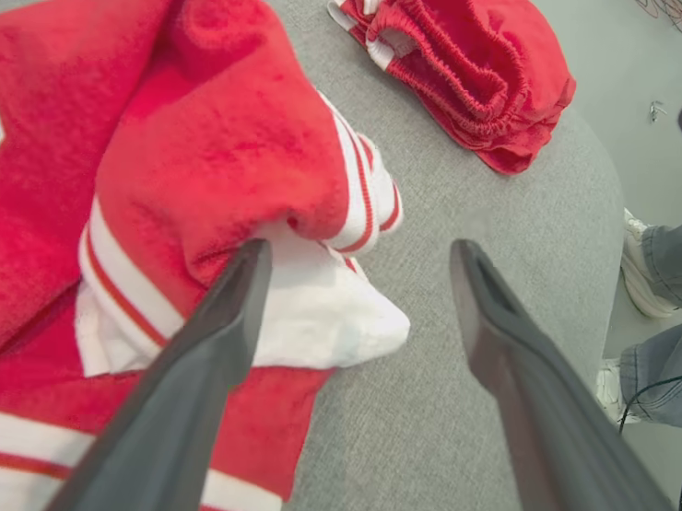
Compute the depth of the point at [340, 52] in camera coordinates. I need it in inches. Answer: 10.0
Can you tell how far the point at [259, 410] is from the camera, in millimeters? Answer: 147
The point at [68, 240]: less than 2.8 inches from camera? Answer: no
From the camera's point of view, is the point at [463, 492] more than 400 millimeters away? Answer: no
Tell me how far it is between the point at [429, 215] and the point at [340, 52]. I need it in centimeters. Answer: 10.9
